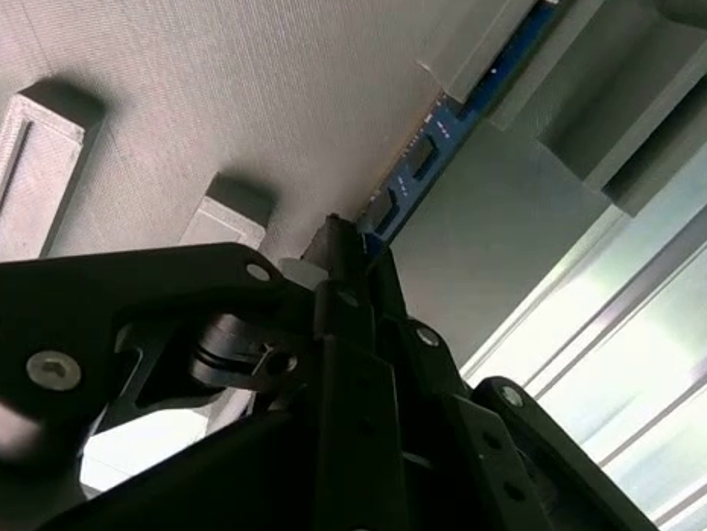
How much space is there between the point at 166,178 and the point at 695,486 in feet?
0.68

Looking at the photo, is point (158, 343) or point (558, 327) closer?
point (158, 343)

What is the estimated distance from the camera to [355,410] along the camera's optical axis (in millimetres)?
86

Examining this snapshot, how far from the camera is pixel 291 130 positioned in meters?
0.15

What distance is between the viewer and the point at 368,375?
0.315 feet

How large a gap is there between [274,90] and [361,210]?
0.121 feet

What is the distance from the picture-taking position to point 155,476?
0.07 m

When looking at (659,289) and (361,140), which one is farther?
(659,289)

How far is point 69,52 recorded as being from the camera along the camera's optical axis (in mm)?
136

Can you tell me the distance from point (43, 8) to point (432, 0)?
8.6 cm

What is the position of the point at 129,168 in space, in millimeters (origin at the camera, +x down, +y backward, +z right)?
(-25, -150, -56)

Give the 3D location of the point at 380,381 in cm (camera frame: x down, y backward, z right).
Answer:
(1.8, -9.6, 0.4)

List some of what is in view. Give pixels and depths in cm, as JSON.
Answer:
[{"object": "memory stick", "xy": [438, 139], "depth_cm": 13.9}, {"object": "grey holder", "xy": [225, 221], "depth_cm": 14.6}]

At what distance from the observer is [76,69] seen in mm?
138

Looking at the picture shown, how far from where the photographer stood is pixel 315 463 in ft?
0.24

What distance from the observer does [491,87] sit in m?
0.12

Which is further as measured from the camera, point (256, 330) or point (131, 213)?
point (131, 213)

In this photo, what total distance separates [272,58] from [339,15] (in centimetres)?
1.8
